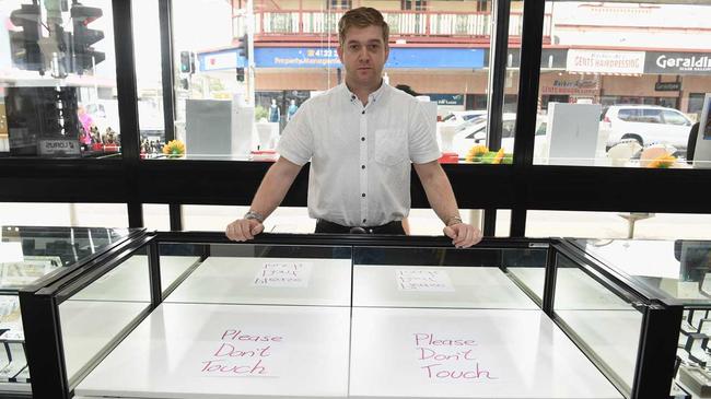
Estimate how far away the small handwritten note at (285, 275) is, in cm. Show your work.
Opposite edges: (256, 273), (310, 274)
True span ≈ 14.9 cm
Span in pixels = √((310 - 256)² + (274 - 273)²) = 54 px
Focal length ≈ 500 px
Depth = focal length × true span / span in pixels = 500 × 14.9 / 54 = 138.0 cm
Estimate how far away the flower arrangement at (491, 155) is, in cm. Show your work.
Opposite edges: (466, 153), (512, 157)
True span ≈ 23.8 cm
Span in pixels = √((512 - 466)² + (157 - 153)²) = 46 px
Depth = focal length × true span / span in pixels = 500 × 23.8 / 46 = 258.7 cm
